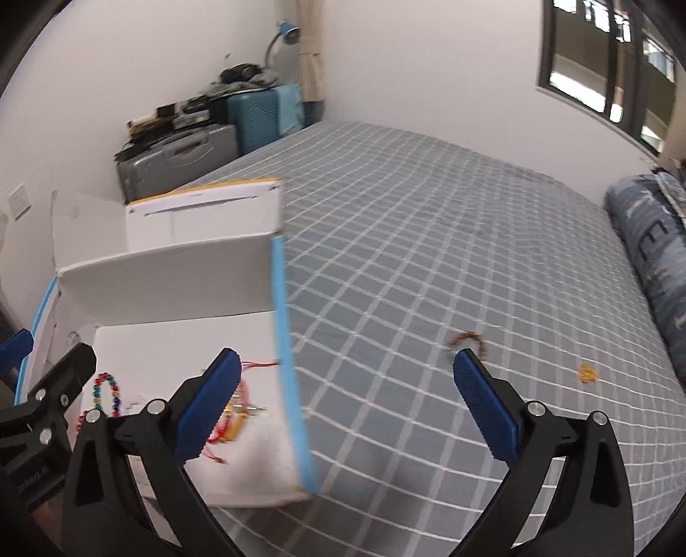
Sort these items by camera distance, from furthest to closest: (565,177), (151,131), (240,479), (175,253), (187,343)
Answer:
(565,177)
(151,131)
(187,343)
(175,253)
(240,479)

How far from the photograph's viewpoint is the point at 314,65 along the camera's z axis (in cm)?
90.3

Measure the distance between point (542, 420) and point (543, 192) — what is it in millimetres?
1035

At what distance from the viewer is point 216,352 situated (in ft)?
0.909

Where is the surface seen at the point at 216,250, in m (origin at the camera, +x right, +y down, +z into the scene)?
(-0.136, -0.030, 0.245)

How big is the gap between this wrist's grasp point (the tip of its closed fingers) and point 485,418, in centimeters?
7.3

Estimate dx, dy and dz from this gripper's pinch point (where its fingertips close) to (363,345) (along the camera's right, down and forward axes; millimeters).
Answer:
(16, 43, 180)

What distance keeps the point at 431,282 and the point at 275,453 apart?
0.330 m

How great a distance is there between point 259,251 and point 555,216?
35.65 inches

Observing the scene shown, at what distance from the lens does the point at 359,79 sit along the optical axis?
3.159ft

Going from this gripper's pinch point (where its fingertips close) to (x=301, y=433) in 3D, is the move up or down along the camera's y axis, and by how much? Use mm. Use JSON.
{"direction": "down", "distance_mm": 51}

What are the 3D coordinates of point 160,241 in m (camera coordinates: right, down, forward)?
(-0.366, -0.073, 0.411)

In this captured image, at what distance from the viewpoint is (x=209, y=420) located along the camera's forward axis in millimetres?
75

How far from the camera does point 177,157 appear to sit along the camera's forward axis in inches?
25.82

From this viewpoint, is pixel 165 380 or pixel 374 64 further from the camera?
pixel 374 64

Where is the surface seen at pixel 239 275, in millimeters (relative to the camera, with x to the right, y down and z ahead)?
(-123, -4, 275)

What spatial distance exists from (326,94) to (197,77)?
637 mm

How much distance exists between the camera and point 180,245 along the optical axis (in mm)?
230

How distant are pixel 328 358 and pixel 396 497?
17.2cm

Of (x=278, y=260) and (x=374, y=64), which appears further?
(x=374, y=64)

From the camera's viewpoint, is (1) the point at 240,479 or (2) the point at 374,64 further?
(2) the point at 374,64

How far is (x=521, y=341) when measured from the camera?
0.323 metres

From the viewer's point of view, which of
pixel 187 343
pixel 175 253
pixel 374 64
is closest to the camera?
pixel 175 253

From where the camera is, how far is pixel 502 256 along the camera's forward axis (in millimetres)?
498

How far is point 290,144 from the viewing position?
91.3 centimetres

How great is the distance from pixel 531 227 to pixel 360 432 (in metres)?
0.710

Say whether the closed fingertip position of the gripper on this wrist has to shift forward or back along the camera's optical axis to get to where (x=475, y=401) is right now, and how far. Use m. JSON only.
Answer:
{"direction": "back", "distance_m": 0.043}
